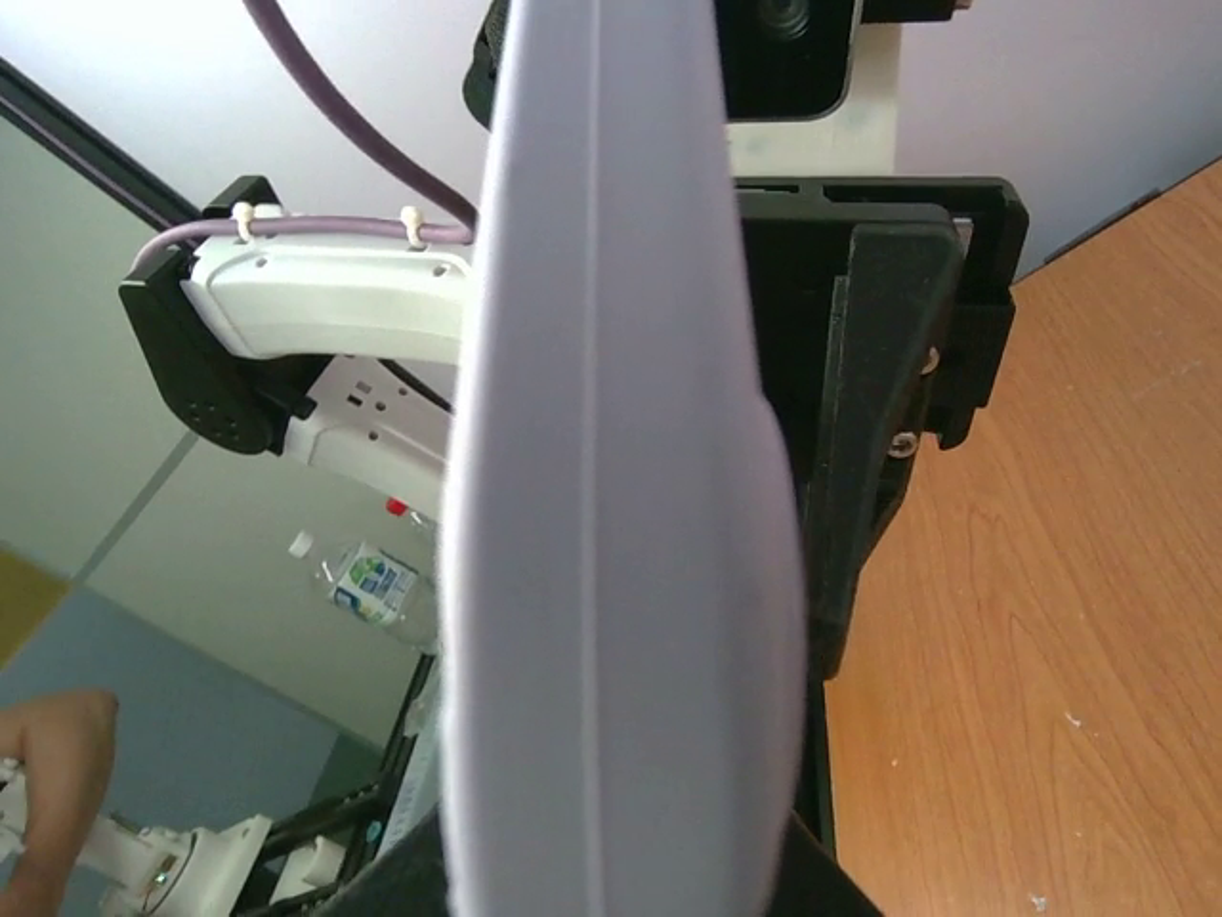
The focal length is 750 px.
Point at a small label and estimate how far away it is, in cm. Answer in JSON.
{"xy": [375, 587], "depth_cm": 87.8}
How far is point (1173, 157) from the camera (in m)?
0.563
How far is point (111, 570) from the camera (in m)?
1.165
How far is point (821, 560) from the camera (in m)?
0.110
